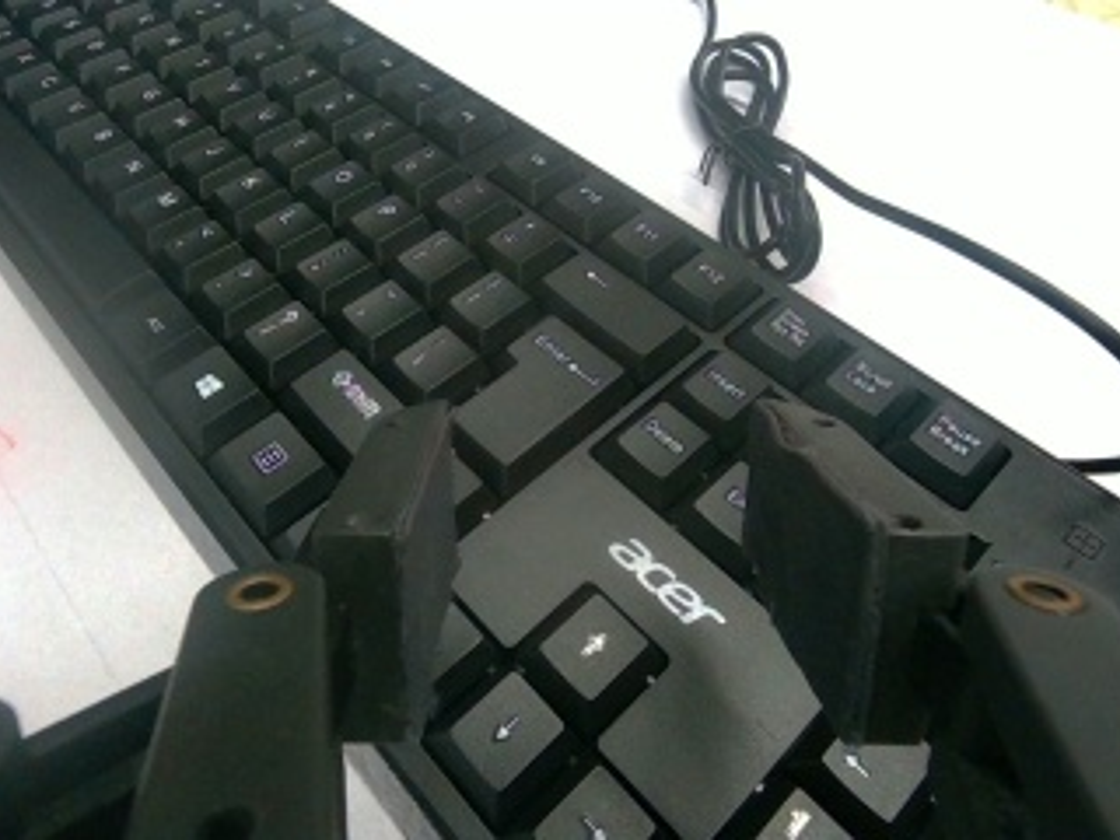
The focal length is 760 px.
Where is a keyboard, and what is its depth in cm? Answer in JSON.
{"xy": [316, 250], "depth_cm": 18.0}
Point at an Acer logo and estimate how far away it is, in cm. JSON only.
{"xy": [631, 551], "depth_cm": 13.6}
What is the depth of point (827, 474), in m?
0.079
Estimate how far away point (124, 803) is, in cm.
6.0
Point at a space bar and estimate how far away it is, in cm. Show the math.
Pixel: (89, 253)
Opposite edges: (13, 215), (60, 173)
Size in pixels = sqrt((60 - 13)^2 + (215 - 173)^2) = 63 px
Physical size: about 1.6 cm
Distance from the camera = focal length * physical size / size in pixels = 760 * 1.6 / 63 = 19.3 cm
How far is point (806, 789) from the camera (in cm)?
11.3
